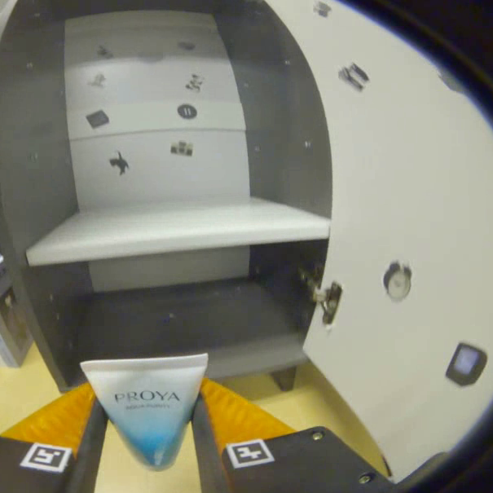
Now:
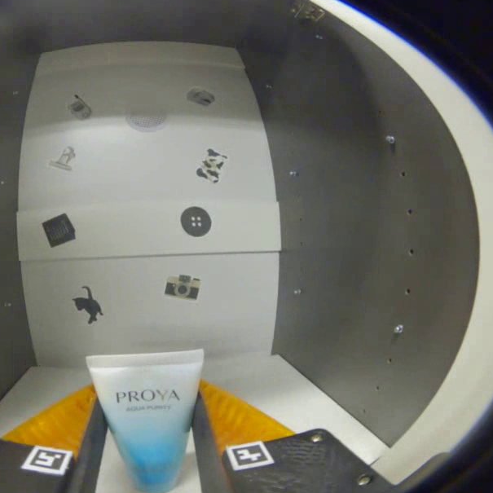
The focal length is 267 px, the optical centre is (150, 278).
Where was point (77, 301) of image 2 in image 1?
[111, 161]
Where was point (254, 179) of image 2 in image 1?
[223, 90]
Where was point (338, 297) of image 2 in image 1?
[276, 143]
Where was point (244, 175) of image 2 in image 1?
[216, 87]
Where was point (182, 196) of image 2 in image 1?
[177, 99]
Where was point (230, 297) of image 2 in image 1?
[212, 157]
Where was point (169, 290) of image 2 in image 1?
[173, 150]
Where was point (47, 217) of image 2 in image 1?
[89, 113]
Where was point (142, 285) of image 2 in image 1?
[154, 148]
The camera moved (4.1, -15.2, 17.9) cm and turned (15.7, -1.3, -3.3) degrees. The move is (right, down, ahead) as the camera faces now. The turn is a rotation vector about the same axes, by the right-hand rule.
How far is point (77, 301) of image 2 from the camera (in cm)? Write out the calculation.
Same point in image 1: (111, 161)
Lens distortion: too large to triangulate
Estimated depth ≈ 32.0 cm
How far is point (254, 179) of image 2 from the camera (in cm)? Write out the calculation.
Same point in image 1: (223, 90)
Lens distortion: too large to triangulate
Estimated depth ≈ 31.2 cm
